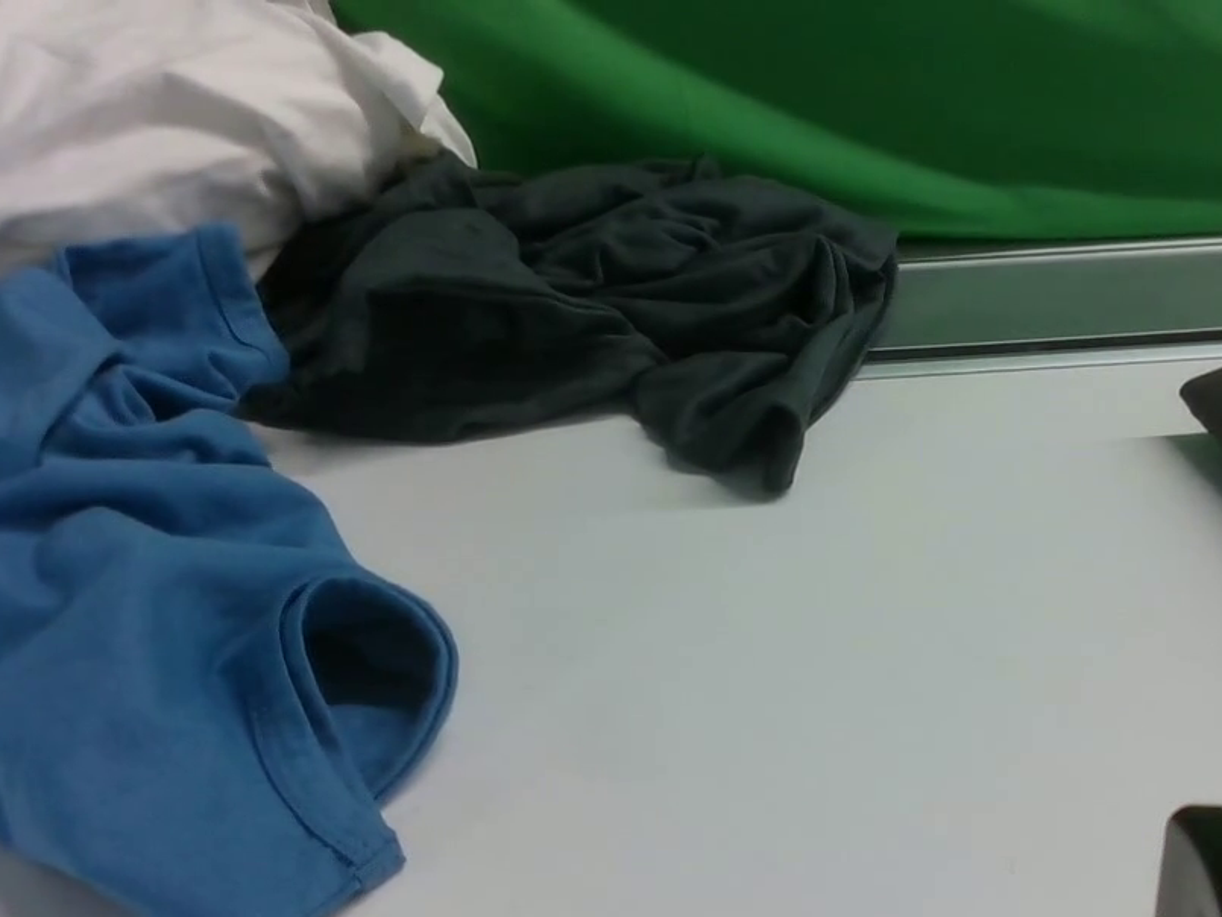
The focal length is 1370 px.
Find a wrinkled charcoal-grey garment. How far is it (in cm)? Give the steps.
Location: (586, 304)
Edges: (273, 265), (871, 347)
Size in pixels = √((871 − 273)² + (347 − 265)²) = 604 px
Actual size ≈ 24.1 cm
Distance from the camera = focal length × actual size / size in pixels = 1370 × 24.1 / 604 = 54.7 cm
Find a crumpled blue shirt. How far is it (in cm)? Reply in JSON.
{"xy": [117, 608], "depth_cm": 33.8}
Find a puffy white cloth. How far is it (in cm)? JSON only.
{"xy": [70, 138], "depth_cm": 49.4}
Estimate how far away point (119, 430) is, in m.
0.442
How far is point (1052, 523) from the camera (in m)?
0.459
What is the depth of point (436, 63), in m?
0.601
